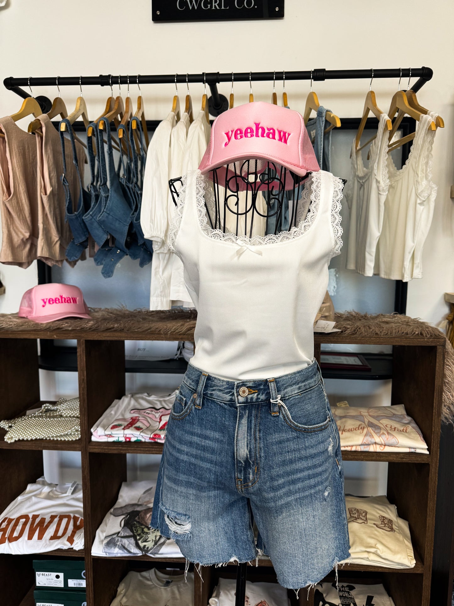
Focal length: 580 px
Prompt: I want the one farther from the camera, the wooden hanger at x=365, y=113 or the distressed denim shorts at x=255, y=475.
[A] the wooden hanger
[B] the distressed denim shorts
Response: A

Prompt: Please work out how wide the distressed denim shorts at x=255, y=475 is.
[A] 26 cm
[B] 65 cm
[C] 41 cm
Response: C

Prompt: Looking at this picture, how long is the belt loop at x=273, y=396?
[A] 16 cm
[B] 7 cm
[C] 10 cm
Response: B

